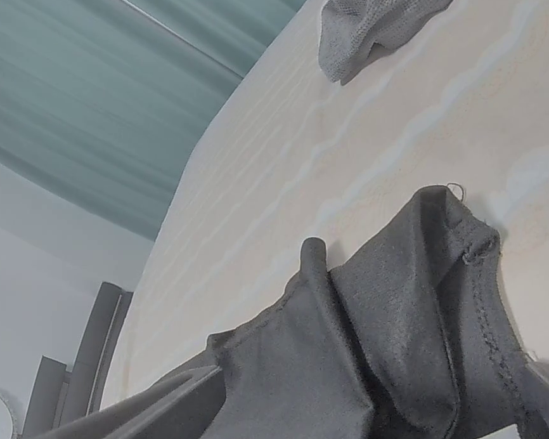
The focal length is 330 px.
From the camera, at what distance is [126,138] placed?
1.982m

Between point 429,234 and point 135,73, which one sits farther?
point 135,73

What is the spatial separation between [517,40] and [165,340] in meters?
0.515

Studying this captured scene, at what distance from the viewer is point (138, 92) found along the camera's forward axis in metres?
1.739

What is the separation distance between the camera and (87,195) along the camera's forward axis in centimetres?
238.5

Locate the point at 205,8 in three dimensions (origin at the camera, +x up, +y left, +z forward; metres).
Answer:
(0.942, 0.360, 1.369)

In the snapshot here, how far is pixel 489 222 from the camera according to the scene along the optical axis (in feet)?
0.349

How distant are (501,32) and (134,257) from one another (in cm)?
272.9

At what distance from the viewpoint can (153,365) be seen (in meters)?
0.481

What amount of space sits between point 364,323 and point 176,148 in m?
2.033

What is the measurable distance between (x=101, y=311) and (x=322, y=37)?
247.2 cm

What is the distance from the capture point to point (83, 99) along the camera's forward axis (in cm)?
179.3

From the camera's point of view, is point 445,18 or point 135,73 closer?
point 445,18

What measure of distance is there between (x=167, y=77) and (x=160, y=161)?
588 millimetres

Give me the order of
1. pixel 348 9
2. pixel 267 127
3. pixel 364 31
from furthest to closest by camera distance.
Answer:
pixel 267 127 > pixel 348 9 > pixel 364 31

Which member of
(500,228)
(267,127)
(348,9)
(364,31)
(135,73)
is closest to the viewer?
(500,228)

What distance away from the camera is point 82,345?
206.7cm

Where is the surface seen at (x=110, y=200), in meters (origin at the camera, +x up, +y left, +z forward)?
(0.133, 1.215, 2.403)

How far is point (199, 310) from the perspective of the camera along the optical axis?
37.6 cm

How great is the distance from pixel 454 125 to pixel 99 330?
2.553 meters

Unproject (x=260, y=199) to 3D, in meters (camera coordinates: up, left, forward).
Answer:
(0.021, 0.015, 0.351)

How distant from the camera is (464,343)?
0.303 feet

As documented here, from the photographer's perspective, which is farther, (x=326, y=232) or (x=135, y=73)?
(x=135, y=73)
